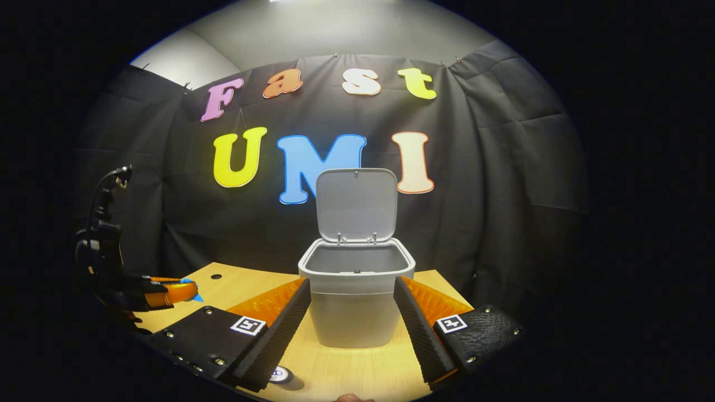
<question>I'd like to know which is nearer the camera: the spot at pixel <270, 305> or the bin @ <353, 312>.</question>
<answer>Should be the spot at pixel <270, 305>.</answer>
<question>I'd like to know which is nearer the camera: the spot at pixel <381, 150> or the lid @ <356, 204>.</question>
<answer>Should be the lid @ <356, 204>.</answer>
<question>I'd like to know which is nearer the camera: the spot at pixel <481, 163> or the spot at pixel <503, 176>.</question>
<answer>Should be the spot at pixel <503, 176>.</answer>
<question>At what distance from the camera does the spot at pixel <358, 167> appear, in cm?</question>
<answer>Somewhere near 66 cm.</answer>
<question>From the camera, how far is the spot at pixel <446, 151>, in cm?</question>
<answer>About 67 cm from the camera.</answer>
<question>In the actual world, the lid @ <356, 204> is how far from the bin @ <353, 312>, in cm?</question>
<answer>Roughly 27 cm in a straight line.</answer>
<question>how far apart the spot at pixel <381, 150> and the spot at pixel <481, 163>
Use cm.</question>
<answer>That's roughly 49 cm.</answer>
